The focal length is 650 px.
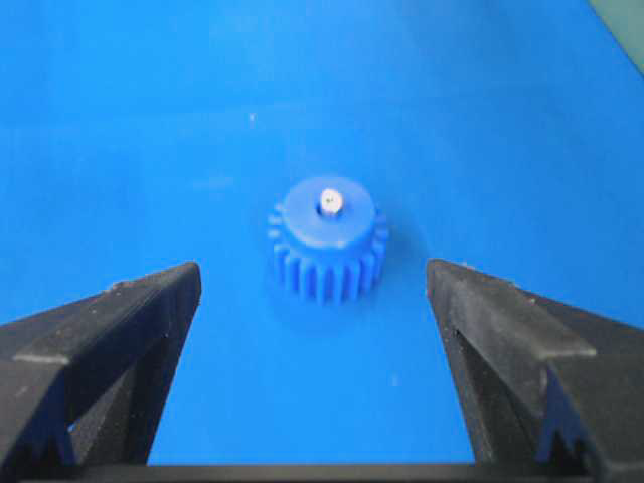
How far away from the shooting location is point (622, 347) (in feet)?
0.301

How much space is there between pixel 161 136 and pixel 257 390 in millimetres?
196

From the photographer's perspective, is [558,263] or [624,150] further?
[624,150]

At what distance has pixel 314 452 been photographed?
30.5 cm

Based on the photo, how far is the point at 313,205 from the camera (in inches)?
13.37

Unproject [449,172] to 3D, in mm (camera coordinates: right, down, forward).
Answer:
(84, -50, 417)

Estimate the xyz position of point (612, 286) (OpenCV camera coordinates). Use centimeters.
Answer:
(16.4, 2.0, 36.5)

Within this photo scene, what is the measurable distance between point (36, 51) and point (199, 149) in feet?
0.545

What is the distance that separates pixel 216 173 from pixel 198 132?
0.041 meters

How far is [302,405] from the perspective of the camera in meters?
0.320

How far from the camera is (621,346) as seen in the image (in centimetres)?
9.2

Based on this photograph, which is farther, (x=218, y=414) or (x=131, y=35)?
(x=131, y=35)

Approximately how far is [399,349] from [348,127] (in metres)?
0.171

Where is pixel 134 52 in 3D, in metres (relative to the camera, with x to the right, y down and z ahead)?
(-0.137, -0.147, 0.487)

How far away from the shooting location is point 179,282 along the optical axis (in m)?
0.139

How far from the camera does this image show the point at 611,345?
0.092 meters

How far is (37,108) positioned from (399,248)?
0.875 feet

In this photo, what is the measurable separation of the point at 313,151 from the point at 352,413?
181 mm

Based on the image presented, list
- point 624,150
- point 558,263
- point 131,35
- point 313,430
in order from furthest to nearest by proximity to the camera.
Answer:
point 131,35, point 624,150, point 558,263, point 313,430

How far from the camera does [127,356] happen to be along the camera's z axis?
10.9cm

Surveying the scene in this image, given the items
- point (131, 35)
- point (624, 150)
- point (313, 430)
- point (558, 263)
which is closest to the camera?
point (313, 430)

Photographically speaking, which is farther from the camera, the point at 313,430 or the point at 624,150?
the point at 624,150

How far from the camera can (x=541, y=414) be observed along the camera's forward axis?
0.090 metres
